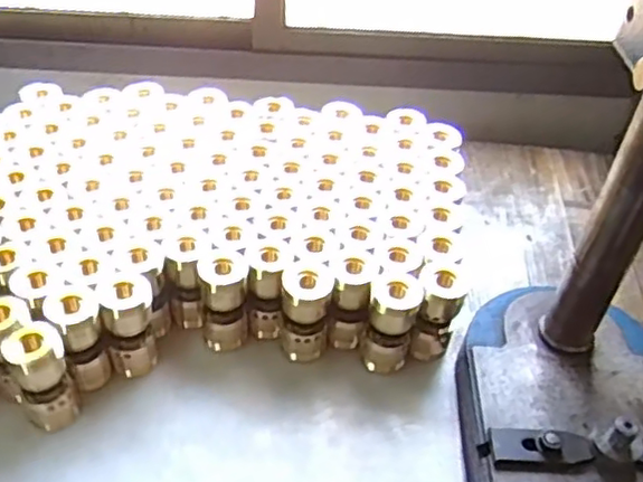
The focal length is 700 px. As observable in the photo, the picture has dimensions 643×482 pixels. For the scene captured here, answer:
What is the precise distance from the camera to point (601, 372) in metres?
0.601

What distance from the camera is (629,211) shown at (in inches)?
20.14

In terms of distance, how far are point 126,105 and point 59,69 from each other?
203 mm

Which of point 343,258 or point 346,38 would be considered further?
point 346,38

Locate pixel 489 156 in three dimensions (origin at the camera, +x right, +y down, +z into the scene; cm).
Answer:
(21.1, -10.6, 90.8)

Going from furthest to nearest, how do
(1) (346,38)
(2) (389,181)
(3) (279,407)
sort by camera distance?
(1) (346,38)
(2) (389,181)
(3) (279,407)

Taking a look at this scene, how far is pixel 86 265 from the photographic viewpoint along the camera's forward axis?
583 millimetres

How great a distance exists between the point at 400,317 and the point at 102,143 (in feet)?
1.162

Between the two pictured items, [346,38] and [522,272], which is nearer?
[522,272]

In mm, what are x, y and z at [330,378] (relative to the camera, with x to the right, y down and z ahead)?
(7, 124, 625)

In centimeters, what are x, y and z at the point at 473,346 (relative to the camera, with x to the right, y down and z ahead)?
(13.3, 9.3, 61.8)

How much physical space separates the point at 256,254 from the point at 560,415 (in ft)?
0.920

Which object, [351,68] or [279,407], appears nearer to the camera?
[279,407]

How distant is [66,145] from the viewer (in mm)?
708

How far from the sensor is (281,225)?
64.1cm

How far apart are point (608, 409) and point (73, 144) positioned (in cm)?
55.4

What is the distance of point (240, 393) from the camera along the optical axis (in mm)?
597

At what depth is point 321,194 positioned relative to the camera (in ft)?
2.211

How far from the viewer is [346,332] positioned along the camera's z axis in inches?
25.04

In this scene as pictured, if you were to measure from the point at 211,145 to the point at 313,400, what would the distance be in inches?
11.17

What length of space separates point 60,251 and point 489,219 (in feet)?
1.528

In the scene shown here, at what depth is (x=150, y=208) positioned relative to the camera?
640mm

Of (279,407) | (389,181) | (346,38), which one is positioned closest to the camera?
(279,407)
